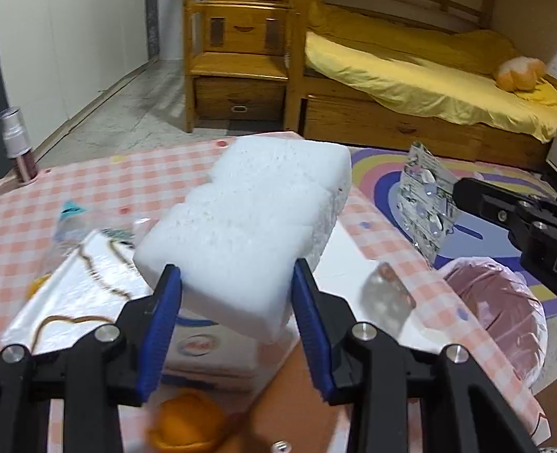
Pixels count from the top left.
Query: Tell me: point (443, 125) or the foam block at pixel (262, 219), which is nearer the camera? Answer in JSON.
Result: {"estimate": "foam block at pixel (262, 219)"}
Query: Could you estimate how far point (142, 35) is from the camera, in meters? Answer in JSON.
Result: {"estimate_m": 1.85}
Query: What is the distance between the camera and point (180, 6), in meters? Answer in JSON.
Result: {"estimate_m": 2.05}
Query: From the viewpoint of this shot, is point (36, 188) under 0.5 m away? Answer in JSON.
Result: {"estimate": true}
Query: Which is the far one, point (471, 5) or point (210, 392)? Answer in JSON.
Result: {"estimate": "point (471, 5)"}
